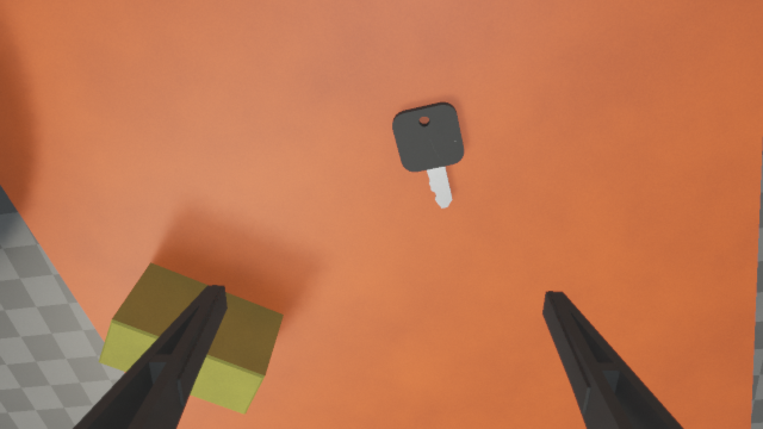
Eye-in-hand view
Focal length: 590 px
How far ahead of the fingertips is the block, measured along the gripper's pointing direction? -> 7.0 centimetres
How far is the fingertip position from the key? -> 9.4 centimetres
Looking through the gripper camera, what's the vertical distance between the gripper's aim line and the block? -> 7.3 centimetres down
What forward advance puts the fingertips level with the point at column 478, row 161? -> 9.5 centimetres
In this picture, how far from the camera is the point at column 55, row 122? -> 22.8 centimetres
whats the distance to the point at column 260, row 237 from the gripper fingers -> 12.1 centimetres
